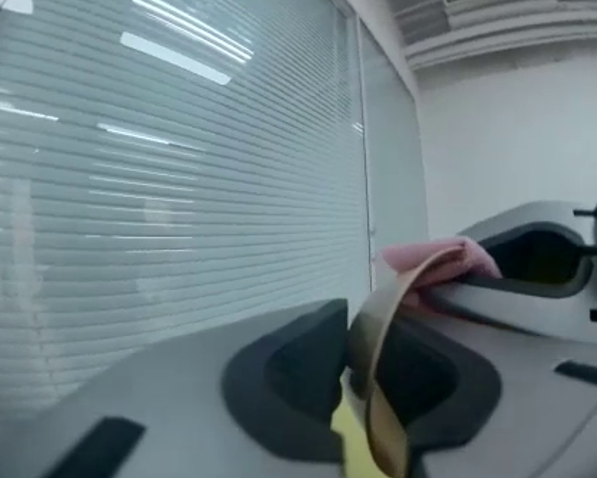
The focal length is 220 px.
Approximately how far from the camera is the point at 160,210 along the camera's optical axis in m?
0.360

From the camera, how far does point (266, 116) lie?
49.3 centimetres

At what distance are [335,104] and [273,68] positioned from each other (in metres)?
0.289

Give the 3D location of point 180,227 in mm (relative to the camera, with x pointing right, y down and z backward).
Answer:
(-213, -15, -387)

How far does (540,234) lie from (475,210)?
1778 mm

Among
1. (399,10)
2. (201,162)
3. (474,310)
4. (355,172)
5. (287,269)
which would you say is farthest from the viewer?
(399,10)

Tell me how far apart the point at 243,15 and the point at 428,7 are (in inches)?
79.93

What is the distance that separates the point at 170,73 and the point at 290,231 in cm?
44.0

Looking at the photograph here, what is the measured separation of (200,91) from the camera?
374 mm

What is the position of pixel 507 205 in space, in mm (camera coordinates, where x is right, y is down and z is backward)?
(1593, -188, -1169)

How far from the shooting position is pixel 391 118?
1.049 meters

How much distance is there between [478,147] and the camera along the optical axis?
1.263 metres

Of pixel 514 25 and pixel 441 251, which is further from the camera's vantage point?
pixel 514 25

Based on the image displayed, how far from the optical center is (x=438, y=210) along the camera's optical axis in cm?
152.1

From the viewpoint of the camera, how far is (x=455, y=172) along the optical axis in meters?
1.409

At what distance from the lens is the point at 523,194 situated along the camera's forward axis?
1076mm

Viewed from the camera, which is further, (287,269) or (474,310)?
(287,269)

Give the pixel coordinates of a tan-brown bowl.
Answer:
(372, 386)
